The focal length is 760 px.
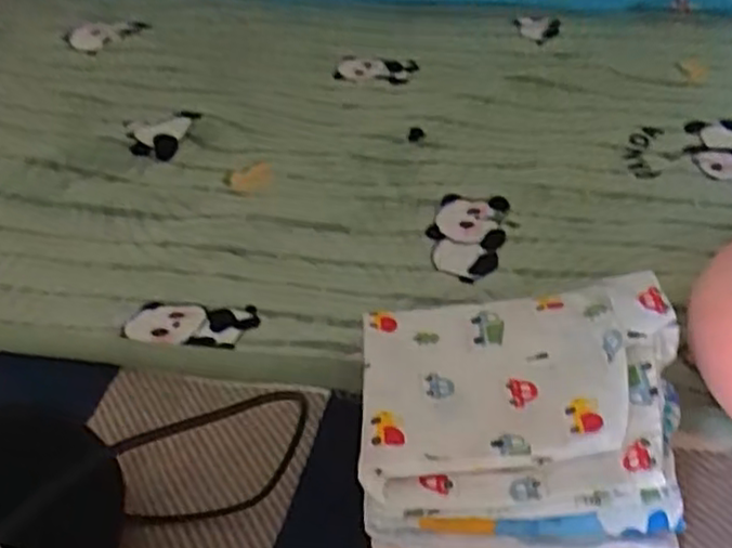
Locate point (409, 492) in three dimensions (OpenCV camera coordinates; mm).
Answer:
(26, 128, 444)

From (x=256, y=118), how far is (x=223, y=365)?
454mm

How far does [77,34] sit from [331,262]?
679 mm

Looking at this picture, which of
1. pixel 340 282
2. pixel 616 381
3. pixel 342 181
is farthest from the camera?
pixel 342 181

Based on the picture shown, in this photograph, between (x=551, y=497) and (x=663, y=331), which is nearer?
(x=551, y=497)

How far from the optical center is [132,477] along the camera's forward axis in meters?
0.541

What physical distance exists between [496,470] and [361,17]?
932 millimetres

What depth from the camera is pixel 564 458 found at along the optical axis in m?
0.450

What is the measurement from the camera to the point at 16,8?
4.043ft

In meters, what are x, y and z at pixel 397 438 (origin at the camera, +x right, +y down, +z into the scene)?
(0.019, 0.099, 0.457)

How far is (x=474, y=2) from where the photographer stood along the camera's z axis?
1217mm

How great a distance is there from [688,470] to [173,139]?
669mm

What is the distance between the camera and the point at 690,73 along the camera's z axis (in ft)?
3.241

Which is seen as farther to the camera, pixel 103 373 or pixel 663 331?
pixel 103 373

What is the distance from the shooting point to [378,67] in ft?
3.598

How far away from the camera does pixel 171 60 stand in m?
1.105

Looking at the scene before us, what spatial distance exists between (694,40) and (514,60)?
0.259m

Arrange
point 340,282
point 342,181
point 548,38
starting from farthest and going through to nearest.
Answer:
1. point 548,38
2. point 342,181
3. point 340,282

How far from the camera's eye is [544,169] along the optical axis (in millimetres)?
845

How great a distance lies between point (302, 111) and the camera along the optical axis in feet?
3.345

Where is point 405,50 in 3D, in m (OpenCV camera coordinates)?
(0.058, -0.323, 1.113)

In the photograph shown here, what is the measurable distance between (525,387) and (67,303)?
438mm

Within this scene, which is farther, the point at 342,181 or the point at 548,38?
the point at 548,38
